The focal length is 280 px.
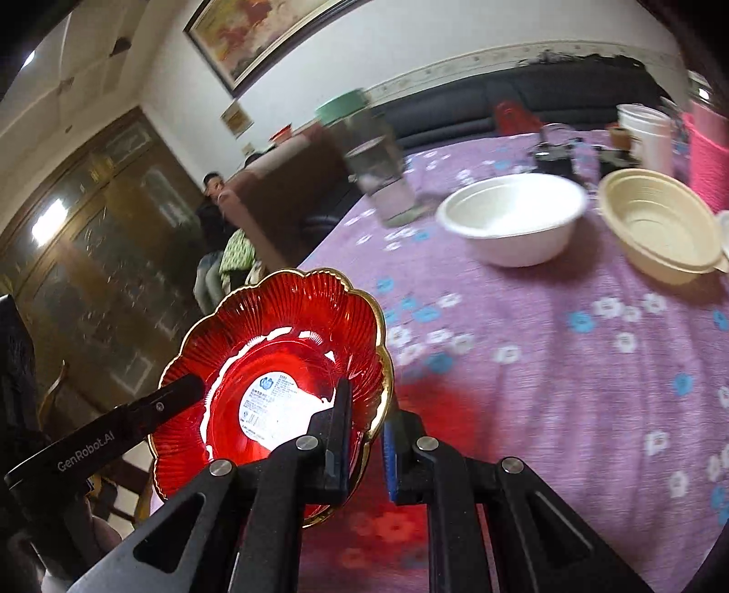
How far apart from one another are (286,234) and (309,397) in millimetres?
1324

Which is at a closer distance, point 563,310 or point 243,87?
point 563,310

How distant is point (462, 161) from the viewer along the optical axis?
44.5 centimetres

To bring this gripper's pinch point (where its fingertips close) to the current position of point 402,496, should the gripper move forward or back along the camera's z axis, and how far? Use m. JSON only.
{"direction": "back", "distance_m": 0.067}

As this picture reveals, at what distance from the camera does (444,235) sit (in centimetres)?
32.7

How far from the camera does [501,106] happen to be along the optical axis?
25.17 inches

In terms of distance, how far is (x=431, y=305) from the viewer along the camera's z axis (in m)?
0.26

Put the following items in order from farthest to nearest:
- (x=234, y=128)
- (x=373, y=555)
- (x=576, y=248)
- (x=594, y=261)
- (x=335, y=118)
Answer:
(x=234, y=128) → (x=335, y=118) → (x=576, y=248) → (x=594, y=261) → (x=373, y=555)

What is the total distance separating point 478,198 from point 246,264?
5.603 ft

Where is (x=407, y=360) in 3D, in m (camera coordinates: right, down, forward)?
(0.040, 0.038, 0.234)

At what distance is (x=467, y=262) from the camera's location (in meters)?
0.28

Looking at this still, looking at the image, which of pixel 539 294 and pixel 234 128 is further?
pixel 234 128

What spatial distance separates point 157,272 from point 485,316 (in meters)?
3.19

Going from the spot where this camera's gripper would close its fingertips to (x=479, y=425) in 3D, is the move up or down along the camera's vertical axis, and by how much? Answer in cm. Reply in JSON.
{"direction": "down", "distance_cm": 3.8}

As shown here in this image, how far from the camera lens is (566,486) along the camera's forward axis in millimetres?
108

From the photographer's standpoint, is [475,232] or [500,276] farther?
[500,276]

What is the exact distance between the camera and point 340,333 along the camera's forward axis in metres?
0.15

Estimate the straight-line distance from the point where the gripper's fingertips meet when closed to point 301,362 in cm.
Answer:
4.7

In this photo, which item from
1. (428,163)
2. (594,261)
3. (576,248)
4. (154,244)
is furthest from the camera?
(154,244)

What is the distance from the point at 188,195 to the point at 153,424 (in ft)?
11.16

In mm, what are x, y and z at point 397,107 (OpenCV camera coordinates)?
(202, -1122, 1208)

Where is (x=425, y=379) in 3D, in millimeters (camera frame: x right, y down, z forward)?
(51, 51, 212)

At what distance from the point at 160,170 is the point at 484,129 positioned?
125.29 inches

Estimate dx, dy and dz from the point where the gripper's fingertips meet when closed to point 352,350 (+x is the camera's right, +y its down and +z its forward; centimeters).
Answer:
(-0.5, -1.9, 1.1)

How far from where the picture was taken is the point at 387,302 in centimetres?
29.4

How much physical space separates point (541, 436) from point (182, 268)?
10.843ft

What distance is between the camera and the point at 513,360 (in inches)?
7.25
